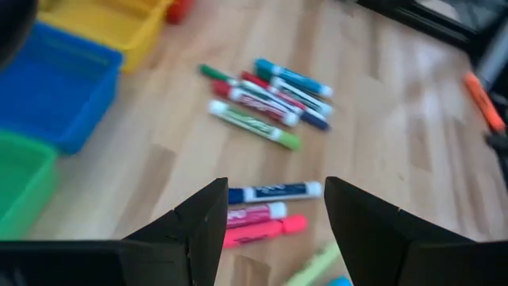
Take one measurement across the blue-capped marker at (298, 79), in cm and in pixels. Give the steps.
Physical span ≈ 12.3 cm
Endpoints: (255, 63), (332, 92)
Span in pixels = √((332 − 255)² + (92 − 63)²) = 82 px
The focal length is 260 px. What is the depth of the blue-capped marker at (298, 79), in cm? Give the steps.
Distance = focal length × physical span / span in pixels = 260 × 12.3 / 82 = 39.0 cm
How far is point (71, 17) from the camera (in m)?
0.33
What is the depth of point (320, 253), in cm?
28.5
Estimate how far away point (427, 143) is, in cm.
41.4
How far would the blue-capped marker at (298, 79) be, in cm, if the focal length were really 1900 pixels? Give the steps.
Distance = focal length × physical span / span in pixels = 1900 × 12.3 / 82 = 285.0 cm
